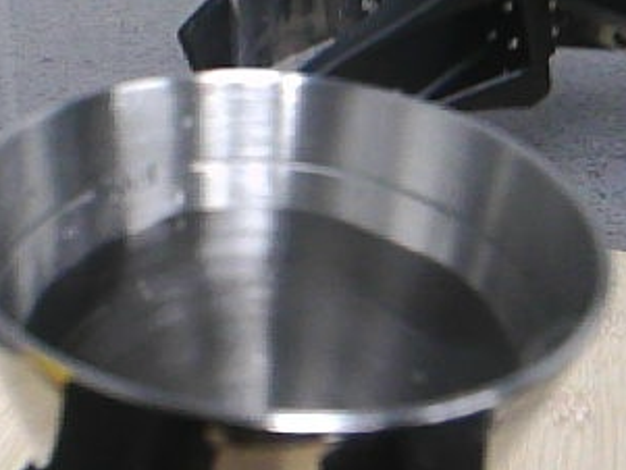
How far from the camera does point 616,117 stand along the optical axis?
1.601 ft

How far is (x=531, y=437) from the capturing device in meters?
0.280

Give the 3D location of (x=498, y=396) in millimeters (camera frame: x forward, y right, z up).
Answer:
(68, 12, -10)

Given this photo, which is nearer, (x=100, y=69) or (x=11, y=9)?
(x=100, y=69)

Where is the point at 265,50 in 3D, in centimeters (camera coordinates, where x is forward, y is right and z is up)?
(27.2, -1.3, 4.9)

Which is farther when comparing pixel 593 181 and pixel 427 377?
pixel 593 181

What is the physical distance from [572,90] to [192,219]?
425 millimetres

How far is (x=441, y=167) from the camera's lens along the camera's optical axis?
108mm

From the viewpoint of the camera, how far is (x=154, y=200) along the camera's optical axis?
0.367 ft

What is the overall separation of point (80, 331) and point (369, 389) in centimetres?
3.1

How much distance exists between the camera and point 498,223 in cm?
10.5

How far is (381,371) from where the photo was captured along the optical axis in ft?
0.363

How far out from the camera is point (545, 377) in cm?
7.2

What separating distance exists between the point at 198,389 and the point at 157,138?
2.7 centimetres

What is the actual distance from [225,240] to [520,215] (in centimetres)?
3.3

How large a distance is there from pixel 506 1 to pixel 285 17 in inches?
2.27

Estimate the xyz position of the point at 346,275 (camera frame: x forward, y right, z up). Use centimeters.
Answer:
(11.5, 0.4, -0.4)

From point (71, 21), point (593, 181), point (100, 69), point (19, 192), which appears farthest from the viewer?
point (71, 21)

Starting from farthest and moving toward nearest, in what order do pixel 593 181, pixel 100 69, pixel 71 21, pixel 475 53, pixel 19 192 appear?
pixel 71 21 > pixel 100 69 > pixel 593 181 > pixel 475 53 > pixel 19 192

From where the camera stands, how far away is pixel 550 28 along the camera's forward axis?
0.270 metres

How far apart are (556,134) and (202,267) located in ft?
1.246

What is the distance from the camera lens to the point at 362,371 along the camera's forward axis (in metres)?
0.111
